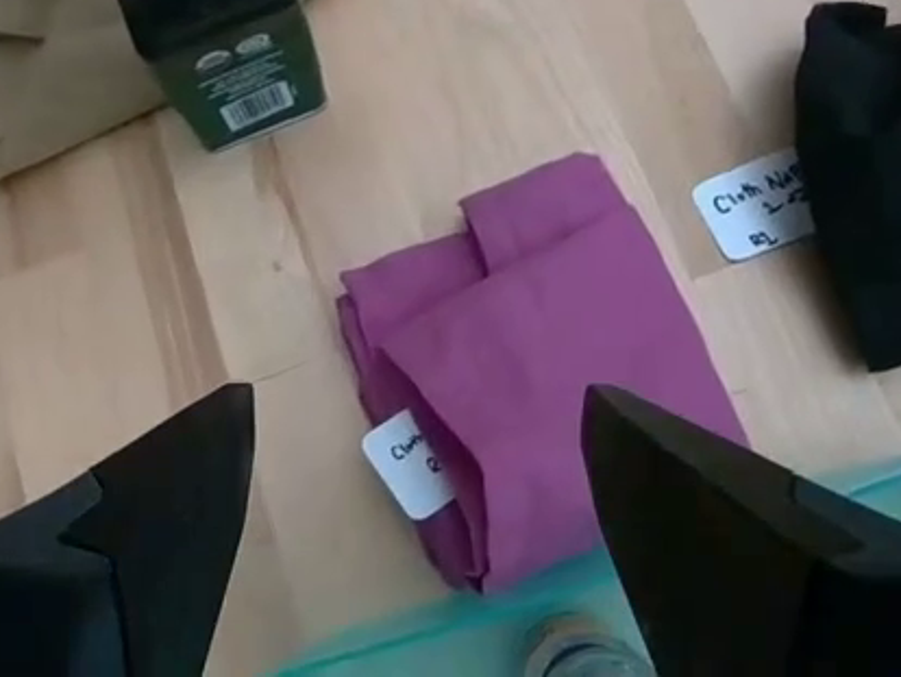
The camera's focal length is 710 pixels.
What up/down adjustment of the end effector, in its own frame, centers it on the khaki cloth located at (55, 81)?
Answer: up 3.4 centimeters
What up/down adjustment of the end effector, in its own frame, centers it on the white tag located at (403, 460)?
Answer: down 8.6 centimeters
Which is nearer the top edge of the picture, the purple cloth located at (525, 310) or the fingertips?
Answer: the purple cloth located at (525, 310)
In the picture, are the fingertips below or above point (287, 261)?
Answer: below
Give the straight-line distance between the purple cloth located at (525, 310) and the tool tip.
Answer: 14.1 centimeters
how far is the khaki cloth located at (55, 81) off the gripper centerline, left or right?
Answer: left 13.8 centimeters
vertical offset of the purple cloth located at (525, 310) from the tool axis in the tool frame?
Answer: down 3.5 centimeters
